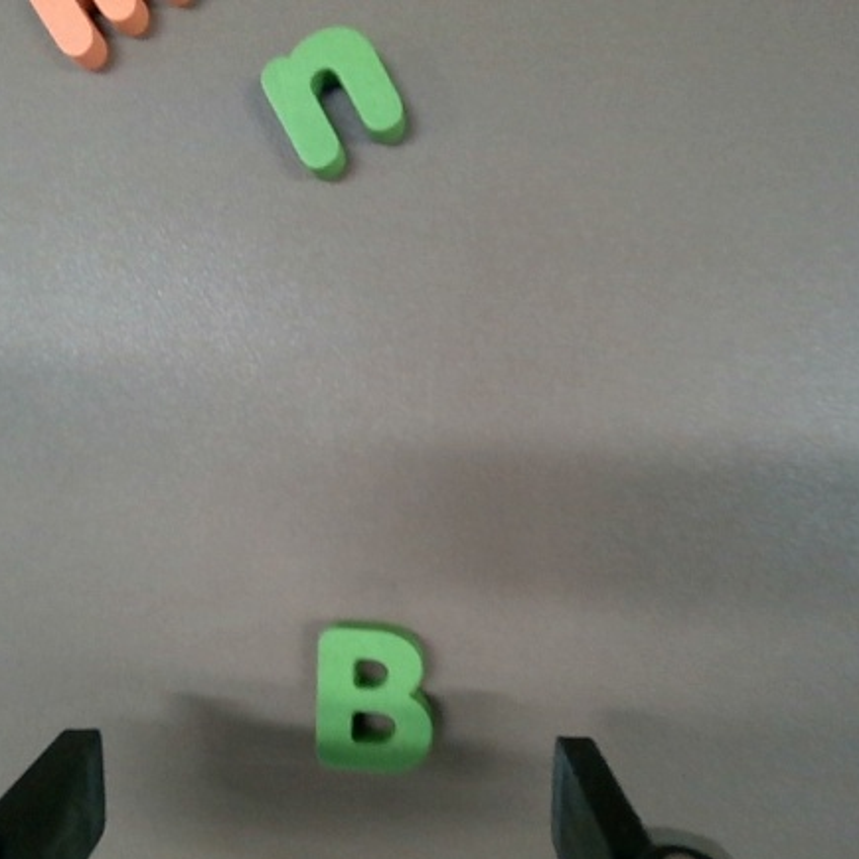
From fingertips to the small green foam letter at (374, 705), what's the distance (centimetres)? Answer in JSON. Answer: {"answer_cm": 1.8}
